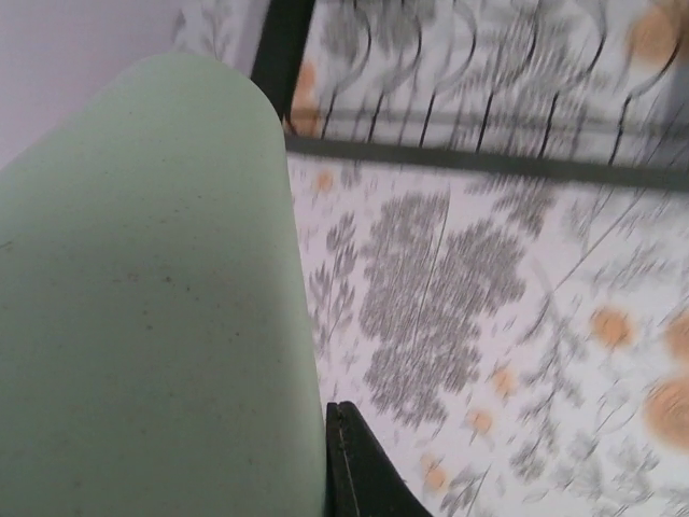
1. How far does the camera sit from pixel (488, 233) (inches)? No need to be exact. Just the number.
12
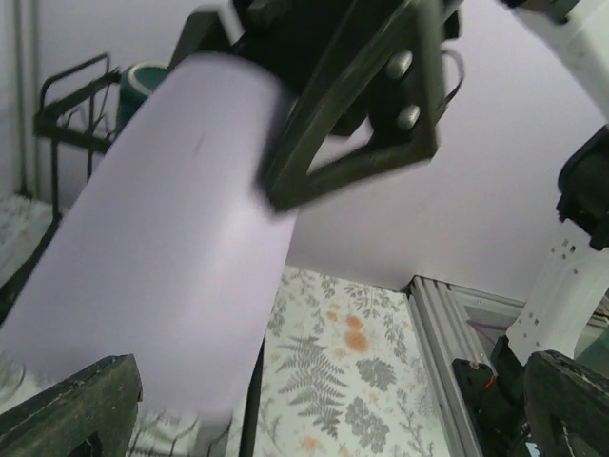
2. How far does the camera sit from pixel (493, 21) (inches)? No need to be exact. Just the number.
23
